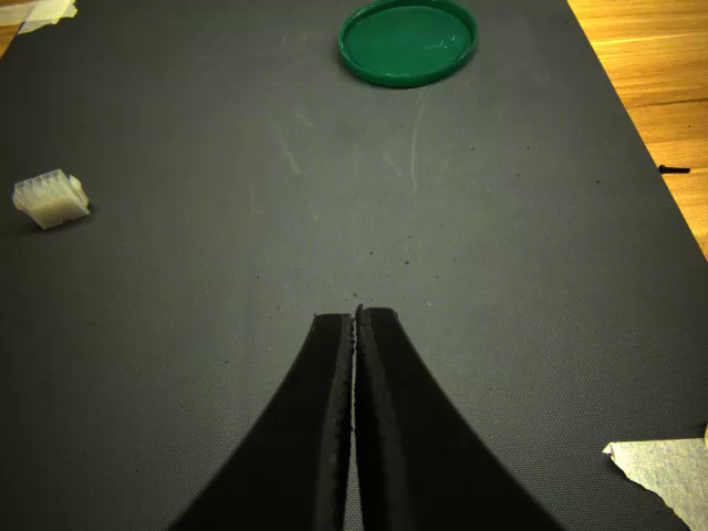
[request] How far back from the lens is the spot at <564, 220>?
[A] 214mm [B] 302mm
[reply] [B] 302mm
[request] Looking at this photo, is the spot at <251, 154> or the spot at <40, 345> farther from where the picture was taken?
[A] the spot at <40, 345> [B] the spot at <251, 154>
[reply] [B] the spot at <251, 154>
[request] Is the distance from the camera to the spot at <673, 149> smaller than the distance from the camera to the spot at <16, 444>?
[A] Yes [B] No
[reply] [B] No
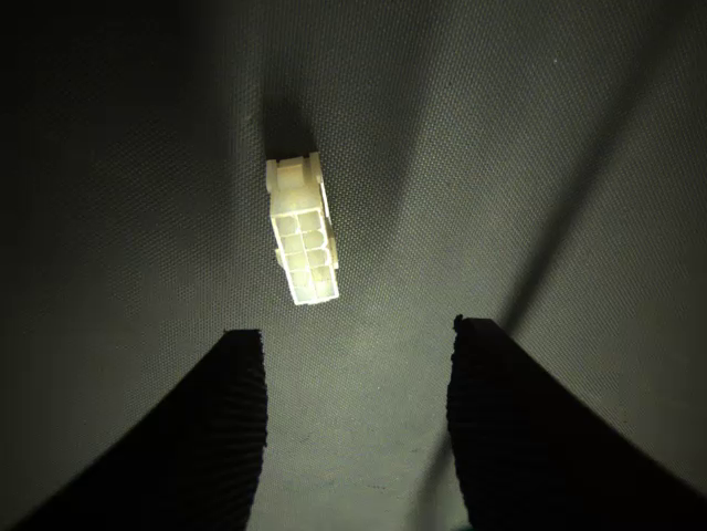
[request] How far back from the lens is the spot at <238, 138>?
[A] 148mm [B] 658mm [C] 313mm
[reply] [A] 148mm
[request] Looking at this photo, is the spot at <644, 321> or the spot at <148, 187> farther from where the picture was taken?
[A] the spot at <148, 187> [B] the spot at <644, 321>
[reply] [B] the spot at <644, 321>
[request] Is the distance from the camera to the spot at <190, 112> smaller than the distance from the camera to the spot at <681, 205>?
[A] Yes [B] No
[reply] [A] Yes
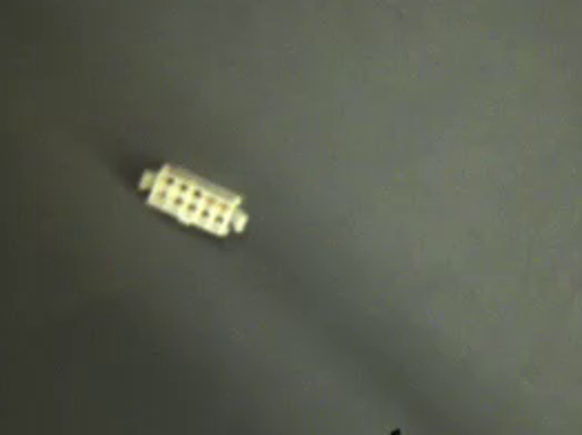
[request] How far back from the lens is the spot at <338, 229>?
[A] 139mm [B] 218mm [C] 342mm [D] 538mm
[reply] [C] 342mm
